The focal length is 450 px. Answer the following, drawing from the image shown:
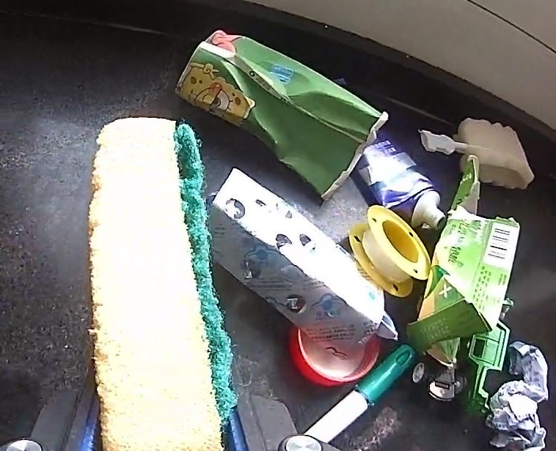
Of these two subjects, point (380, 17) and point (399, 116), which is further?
point (399, 116)

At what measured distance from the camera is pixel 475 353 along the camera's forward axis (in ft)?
0.84

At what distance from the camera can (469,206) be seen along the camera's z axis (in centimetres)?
30.4

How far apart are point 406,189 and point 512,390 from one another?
158mm

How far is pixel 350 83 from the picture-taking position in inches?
14.77

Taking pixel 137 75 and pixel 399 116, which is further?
pixel 399 116

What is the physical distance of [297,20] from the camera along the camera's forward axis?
340 millimetres

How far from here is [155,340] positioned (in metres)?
0.09

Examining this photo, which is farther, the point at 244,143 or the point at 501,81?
the point at 501,81

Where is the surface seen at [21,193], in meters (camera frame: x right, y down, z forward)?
(-0.156, -0.022, 0.245)

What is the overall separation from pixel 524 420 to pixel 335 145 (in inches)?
8.48

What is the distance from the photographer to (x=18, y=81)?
11.26 inches

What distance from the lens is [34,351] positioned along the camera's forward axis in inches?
8.04

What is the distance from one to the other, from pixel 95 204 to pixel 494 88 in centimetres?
38.5

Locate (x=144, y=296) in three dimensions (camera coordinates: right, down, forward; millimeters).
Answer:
(-29, 16, 96)

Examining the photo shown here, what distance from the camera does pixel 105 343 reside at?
0.09 meters

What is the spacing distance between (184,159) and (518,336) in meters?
0.30
